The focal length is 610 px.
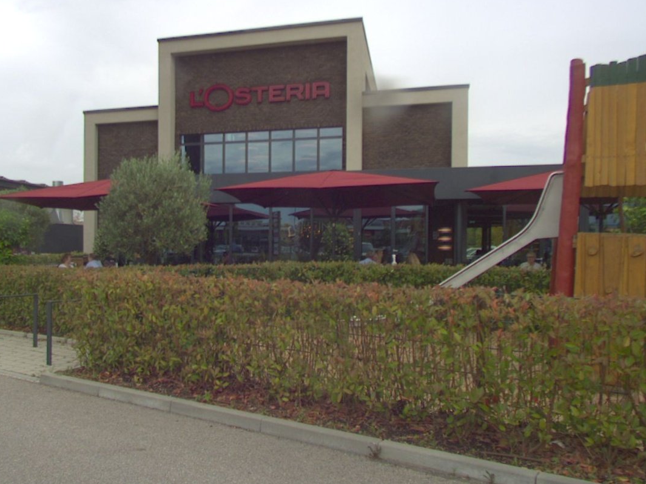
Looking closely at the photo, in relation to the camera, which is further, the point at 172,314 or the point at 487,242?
the point at 487,242

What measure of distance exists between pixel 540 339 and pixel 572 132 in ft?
10.7

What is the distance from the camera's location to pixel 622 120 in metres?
6.63

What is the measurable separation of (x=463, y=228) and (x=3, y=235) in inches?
598

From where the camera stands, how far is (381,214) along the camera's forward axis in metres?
18.5

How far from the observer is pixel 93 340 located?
8502 mm

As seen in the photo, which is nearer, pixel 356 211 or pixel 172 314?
pixel 172 314

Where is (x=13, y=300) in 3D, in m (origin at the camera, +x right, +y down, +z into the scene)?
(-5.25, 0.97, 9.59)

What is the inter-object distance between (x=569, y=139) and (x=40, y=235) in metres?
14.3

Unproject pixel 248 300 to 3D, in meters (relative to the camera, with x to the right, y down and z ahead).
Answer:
(-0.66, 0.50, 5.31)

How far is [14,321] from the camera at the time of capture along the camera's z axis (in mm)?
9883

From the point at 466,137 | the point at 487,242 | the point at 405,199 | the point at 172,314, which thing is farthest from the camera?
the point at 487,242

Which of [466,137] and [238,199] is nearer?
[238,199]

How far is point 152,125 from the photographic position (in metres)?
23.8

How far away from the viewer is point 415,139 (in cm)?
2248

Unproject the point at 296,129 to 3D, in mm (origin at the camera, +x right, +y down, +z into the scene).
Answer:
(-1053, -4144, 23261)

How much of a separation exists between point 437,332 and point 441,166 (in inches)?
725

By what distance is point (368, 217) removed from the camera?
18.6 metres

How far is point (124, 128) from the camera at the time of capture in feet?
78.8

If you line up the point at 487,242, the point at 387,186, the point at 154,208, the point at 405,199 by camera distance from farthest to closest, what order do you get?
the point at 487,242 → the point at 405,199 → the point at 387,186 → the point at 154,208

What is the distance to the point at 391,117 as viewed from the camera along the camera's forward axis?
74.2ft

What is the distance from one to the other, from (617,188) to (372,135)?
1523 centimetres

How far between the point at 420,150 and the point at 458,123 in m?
1.48
